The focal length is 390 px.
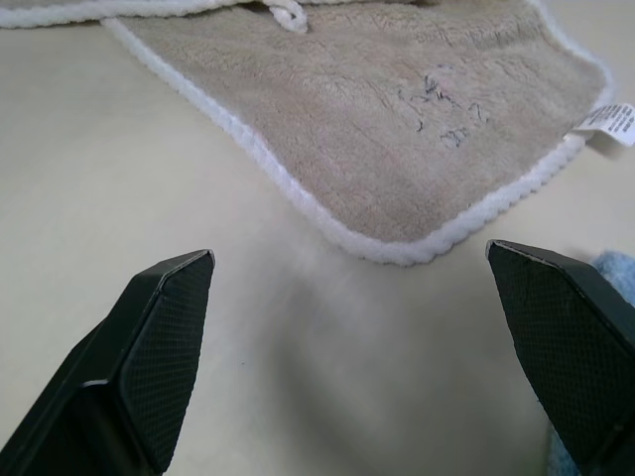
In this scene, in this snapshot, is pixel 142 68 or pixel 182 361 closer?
pixel 182 361

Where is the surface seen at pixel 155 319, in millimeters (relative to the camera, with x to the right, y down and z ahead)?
(-27, 14, 66)

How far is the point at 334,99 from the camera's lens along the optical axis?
0.208m

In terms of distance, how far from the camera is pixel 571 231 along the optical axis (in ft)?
0.564

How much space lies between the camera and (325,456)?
0.121m

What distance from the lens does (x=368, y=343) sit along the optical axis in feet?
0.461

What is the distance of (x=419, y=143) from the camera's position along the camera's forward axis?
19.5 centimetres

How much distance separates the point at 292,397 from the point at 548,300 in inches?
3.37

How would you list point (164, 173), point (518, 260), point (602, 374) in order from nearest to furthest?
point (602, 374)
point (518, 260)
point (164, 173)

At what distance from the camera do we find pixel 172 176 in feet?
0.582

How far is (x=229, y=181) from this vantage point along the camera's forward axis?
176 mm

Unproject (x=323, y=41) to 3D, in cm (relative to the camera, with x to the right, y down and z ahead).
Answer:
(0.7, -12.0, 23.8)

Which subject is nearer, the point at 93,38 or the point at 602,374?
the point at 602,374

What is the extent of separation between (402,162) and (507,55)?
125 mm

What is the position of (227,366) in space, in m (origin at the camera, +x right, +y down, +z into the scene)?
(-0.029, 0.044, 0.134)

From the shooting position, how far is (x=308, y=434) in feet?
0.406

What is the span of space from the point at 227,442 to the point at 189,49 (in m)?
0.207

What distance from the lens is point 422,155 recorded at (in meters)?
0.190

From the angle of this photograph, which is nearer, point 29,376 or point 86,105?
point 29,376

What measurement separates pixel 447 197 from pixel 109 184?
0.152m

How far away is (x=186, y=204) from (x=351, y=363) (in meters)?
0.095

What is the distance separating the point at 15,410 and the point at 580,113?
0.951 feet

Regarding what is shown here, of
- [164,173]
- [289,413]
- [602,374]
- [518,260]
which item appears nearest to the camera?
[602,374]
